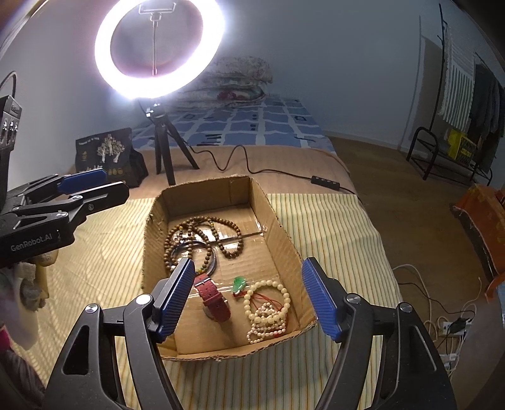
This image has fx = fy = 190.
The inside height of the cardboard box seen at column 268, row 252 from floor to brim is 5.6 centimetres.
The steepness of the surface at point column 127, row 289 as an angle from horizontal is 0°.
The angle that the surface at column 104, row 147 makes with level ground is 69°.
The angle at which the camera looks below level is 40°.
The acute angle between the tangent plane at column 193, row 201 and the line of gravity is 8°.
